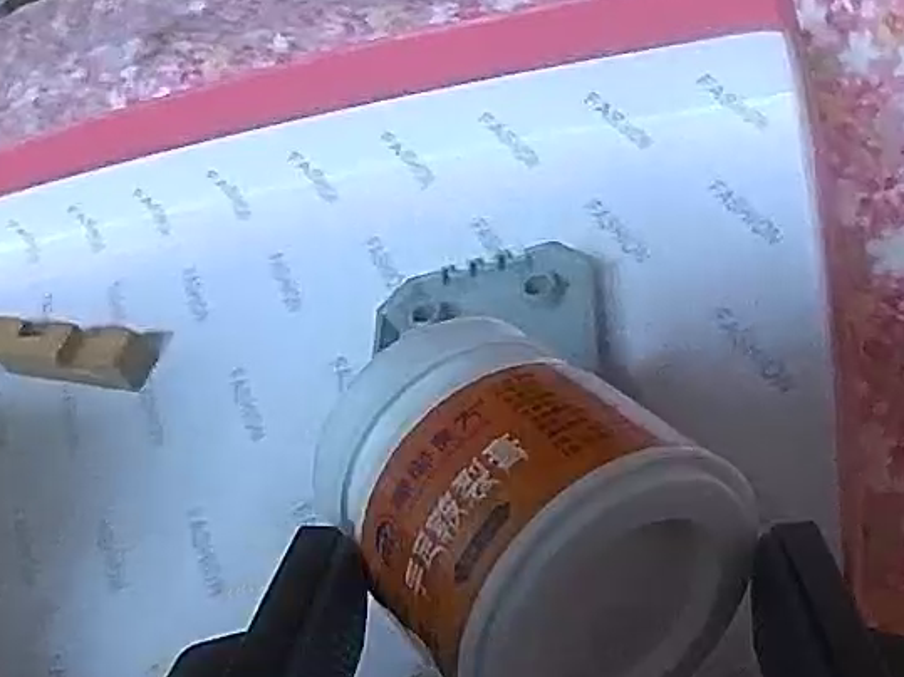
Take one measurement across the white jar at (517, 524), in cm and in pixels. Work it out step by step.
Physical span ~ 3.7 cm
Edges: (391, 616), (663, 420)
Span in pixels = sqrt((663 - 391)**2 + (616 - 420)**2) = 335 px
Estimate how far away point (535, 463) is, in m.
0.104
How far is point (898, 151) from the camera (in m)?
0.203
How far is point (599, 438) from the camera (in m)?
0.107
